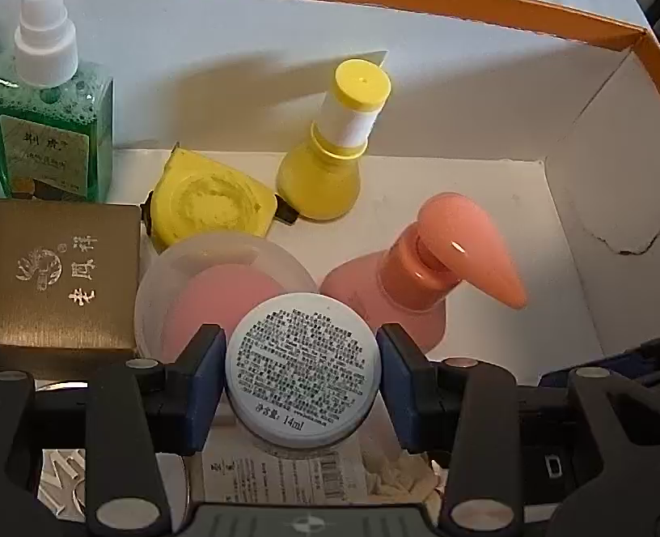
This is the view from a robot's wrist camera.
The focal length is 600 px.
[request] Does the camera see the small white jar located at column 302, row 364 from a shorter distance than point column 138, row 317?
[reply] Yes
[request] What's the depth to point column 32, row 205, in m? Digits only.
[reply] 0.197
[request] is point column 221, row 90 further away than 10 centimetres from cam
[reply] Yes
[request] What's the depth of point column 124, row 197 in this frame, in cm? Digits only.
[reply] 25.7
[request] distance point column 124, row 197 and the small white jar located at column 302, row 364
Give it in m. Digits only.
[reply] 0.159
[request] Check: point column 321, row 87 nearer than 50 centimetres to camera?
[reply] Yes
